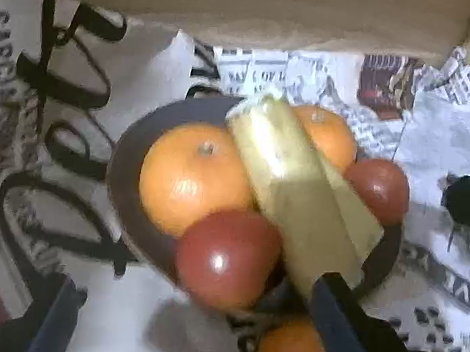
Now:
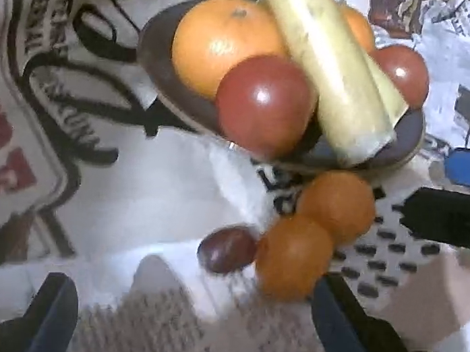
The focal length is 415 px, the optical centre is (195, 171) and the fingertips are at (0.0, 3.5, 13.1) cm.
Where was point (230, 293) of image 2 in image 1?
out of view
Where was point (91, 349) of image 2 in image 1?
out of view
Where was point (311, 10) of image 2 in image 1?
[277, 153]
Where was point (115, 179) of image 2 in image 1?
[84, 322]
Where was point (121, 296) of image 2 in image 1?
out of view
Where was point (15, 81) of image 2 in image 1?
out of view
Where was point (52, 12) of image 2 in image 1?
[21, 135]
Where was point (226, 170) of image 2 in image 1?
[191, 311]
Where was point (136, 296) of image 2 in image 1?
out of view
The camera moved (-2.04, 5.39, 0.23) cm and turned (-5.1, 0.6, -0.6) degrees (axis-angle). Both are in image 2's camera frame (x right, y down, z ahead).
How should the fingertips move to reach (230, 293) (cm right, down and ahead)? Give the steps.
Match in image 1: out of view, so can't triangulate
Depth by eye ≈ 16.5 cm
Right of the camera = (x − centre x) × depth / focal length = (230 − 195) × 16.5 / 415 = 1.4 cm
Down from the camera = (y − centre y) × depth / focal length = (293 − 171) × 16.5 / 415 = 4.9 cm
Offset = (right, down, depth) − fingertips = (1.4, 4.9, 16.5) − (0.0, 3.5, 13.1) = (1.4, 1.4, 3.4) cm
Would the fingertips close on that exact spot? no
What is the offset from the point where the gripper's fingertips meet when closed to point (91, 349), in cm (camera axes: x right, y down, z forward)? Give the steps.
Match in image 1: out of view, so can't triangulate
Depth by eye ≈ 13.7 cm
Right of the camera ≈ -3.8 cm
Down from the camera ≈ 6.5 cm
Offset = (right, down, depth) − fingertips = (-3.8, 6.5, 13.7) − (0.0, 3.5, 13.1) = (-3.8, 3.0, 0.6) cm
Would the fingertips close on that exact spot? no
